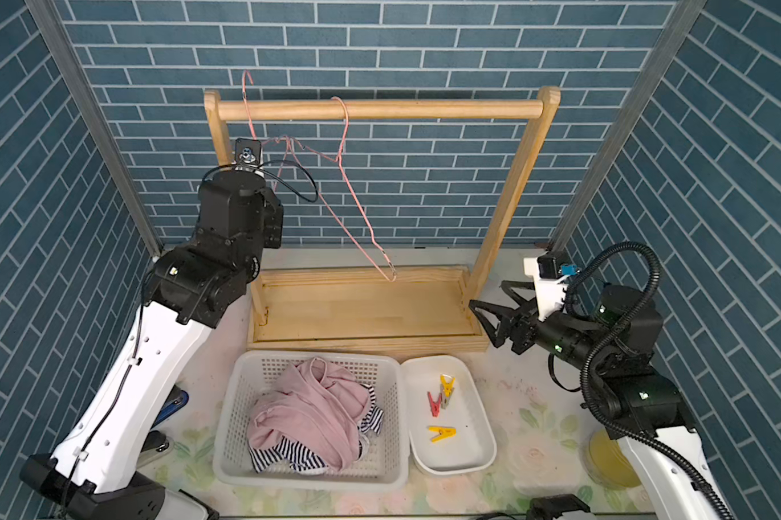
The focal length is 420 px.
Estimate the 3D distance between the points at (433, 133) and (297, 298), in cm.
53.4
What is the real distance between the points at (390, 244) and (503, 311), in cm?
70.4
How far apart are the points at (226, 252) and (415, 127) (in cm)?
69.1
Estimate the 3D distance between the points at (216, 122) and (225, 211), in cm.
27.6
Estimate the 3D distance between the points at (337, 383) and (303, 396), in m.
0.085
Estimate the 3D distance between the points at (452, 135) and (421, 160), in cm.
9.3
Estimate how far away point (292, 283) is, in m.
1.133
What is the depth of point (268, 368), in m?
0.909
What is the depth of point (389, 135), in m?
1.000
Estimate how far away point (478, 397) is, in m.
0.870
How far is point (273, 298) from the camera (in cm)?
112.4
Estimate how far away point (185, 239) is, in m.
1.265
